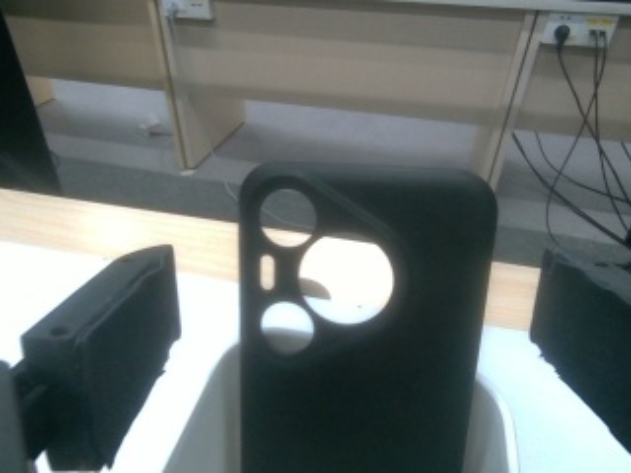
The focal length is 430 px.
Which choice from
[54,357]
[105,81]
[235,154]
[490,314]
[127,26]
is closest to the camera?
[54,357]

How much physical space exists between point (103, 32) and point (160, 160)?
0.530 meters

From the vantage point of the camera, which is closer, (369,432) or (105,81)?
(369,432)

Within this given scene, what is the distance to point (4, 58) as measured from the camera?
112.8 cm

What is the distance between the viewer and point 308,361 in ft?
0.450

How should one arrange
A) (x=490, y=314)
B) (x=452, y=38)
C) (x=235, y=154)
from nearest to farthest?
(x=490, y=314) < (x=452, y=38) < (x=235, y=154)

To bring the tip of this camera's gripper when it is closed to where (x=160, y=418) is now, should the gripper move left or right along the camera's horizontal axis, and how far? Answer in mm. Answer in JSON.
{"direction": "left", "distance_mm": 92}

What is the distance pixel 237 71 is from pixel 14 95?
2.191 ft

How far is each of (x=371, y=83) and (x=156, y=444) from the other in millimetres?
1388

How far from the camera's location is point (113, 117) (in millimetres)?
2230

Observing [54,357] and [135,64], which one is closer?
[54,357]

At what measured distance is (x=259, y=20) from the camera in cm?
136.8

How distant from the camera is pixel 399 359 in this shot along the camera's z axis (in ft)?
0.436

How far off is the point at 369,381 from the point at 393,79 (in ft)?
4.644

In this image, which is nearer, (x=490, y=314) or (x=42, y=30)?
(x=490, y=314)

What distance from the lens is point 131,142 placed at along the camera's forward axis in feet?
6.510

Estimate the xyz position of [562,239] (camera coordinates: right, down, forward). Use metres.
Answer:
(0.856, 0.011, 1.476)

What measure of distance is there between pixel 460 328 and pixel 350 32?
1.384 m

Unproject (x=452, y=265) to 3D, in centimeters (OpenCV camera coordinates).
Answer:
(4.0, 0.8, 12.6)

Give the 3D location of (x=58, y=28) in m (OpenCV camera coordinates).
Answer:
(-0.918, -0.743, 1.520)

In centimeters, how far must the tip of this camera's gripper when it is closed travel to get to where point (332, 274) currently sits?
22.7

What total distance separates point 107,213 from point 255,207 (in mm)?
346

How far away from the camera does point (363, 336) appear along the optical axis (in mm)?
132

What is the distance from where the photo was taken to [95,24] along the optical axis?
1483mm

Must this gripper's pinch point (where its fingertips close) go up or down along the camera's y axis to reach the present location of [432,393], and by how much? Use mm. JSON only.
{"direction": "down", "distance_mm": 43}

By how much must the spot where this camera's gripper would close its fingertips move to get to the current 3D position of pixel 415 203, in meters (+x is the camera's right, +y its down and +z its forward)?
(0.020, -0.016, 0.012)

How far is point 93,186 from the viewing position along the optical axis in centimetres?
168.7
